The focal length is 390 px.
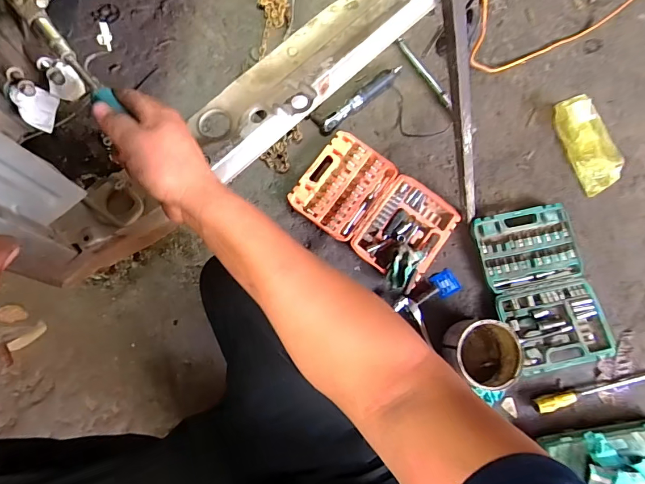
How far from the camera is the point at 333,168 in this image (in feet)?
3.378

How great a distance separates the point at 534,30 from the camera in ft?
3.834

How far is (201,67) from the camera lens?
1102 mm

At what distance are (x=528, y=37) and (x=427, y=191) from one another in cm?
56.6

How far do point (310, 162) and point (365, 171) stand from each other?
0.477ft

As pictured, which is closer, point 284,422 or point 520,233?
point 284,422

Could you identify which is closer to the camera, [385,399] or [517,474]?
[517,474]

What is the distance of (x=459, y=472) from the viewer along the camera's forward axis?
26.1 centimetres

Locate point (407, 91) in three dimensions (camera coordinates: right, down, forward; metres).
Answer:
(0.236, -0.420, 1.112)

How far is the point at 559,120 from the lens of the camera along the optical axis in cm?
111.0

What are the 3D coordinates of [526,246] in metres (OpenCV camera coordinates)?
(0.515, 0.012, 1.029)

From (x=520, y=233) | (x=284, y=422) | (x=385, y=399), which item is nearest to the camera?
(x=385, y=399)

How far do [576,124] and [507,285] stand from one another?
19.06 inches

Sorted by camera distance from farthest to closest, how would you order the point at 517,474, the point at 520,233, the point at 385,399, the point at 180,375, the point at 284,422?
the point at 520,233
the point at 180,375
the point at 284,422
the point at 385,399
the point at 517,474

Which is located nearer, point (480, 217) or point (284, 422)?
point (284, 422)

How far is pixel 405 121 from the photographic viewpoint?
109.7 centimetres

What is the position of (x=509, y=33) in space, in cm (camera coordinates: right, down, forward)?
(53.4, -60.1, 116.5)

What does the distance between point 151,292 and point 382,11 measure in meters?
0.782

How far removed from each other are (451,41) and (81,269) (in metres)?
0.649

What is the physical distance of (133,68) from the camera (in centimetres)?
107.6

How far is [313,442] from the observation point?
0.471 meters

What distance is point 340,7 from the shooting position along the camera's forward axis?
0.580m

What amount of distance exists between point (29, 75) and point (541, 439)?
1.194 metres
